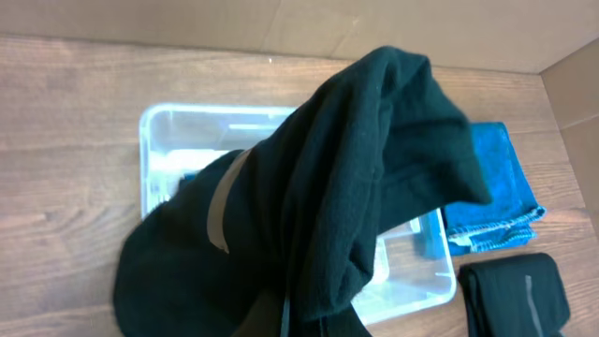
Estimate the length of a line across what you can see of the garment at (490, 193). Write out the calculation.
Real size ≈ 27.3 cm
Opposite edges: (480, 123), (499, 247)
Size in pixels = √((499 − 480)² + (247 − 123)²) = 125 px
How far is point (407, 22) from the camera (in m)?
0.539
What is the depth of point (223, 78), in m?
0.527
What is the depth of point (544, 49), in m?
0.723
